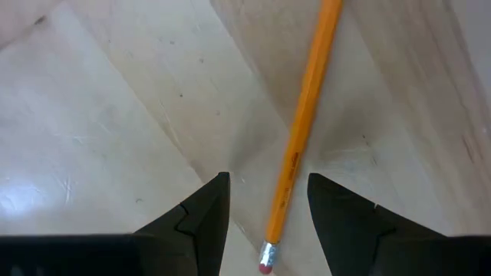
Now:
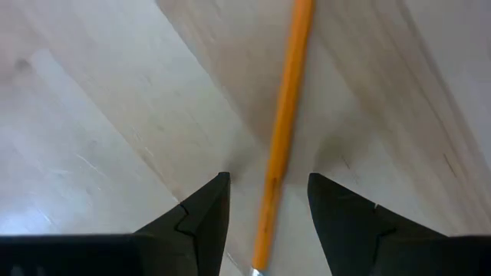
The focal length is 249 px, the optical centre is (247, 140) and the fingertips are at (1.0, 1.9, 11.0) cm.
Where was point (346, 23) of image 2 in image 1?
out of view
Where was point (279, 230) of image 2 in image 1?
[295, 205]
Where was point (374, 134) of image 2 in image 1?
[396, 114]
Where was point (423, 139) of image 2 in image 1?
[444, 122]
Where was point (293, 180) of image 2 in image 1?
[312, 154]
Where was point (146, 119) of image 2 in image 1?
[167, 87]
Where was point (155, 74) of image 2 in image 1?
[180, 38]
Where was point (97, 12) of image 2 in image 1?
out of view
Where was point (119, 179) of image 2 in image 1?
[136, 147]
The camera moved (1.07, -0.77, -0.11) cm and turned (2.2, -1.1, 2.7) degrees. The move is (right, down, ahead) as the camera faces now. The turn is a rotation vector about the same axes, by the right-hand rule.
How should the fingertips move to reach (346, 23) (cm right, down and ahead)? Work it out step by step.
Same point in image 1: out of view, so can't triangulate
Depth ≈ 9.3 cm
Right of the camera = (x - centre x) · depth / focal length = (346 - 247) · 9.3 / 249 = 3.7 cm
Down from the camera = (y - centre y) · depth / focal length = (23 - 140) · 9.3 / 249 = -4.4 cm
From the fingertips = (right, down, depth) - fingertips = (3.7, -4.4, 9.3) - (1.0, 1.9, 11.0) = (2.7, -6.3, -1.7) cm
Would the fingertips close on that exact spot? no
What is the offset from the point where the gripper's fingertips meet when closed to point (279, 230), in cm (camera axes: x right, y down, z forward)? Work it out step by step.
Same point in image 1: (295, 205)
Lens distortion: small
With the camera's turn undone = (295, 205) rotated by (-2.2, 1.1, -2.7) degrees = (304, 213)
Shift in x = 304 - 279 = 25 px
Pixels from centre = 304 - 247 = 57 px
Depth = (focal length · move right - pixels from centre · move ahead) / shift = (249 · 1.07 - 57 · (-0.11)) / 25 = (266.43 - (-6.27)) / 25 = 272.7 / 25 = 10.9 cm
Right of the camera = (x - centre x) · depth / focal length = (279 - 247) · 10.9 / 249 = 1.4 cm
Down from the camera = (y - centre y) · depth / focal length = (230 - 140) · 10.9 / 249 = 3.9 cm
From the fingertips = (right, down, depth) - fingertips = (1.4, 3.9, 10.9) - (1.0, 1.9, 11.0) = (0.4, 2.0, -0.1) cm
Would the fingertips close on that exact spot? no
